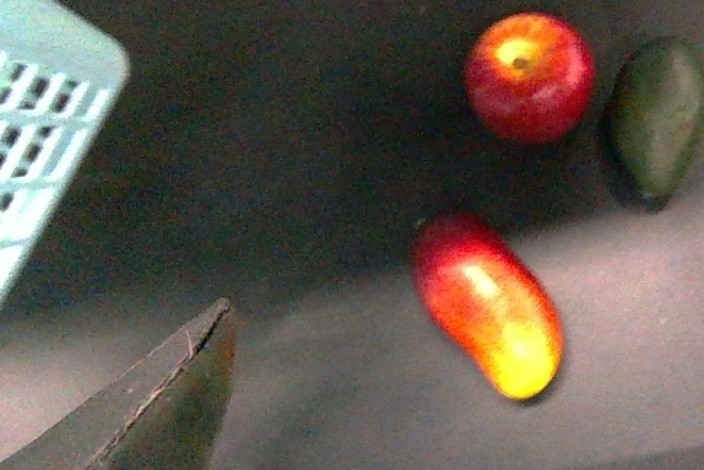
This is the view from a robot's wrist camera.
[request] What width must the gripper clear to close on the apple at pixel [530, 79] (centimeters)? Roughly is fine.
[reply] About 8cm, judging by the image.
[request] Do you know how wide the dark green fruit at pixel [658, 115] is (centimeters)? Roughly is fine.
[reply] Just about 6cm.
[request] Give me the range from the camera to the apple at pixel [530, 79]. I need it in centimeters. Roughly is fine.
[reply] I'd estimate 34cm.
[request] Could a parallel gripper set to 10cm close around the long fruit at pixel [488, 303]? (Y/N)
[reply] Y.
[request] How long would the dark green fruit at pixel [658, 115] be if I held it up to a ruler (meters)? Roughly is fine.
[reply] I'd put the dark green fruit at pixel [658, 115] at 0.09m.
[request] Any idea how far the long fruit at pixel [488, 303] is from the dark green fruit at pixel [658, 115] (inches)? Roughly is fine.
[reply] 6in or so.
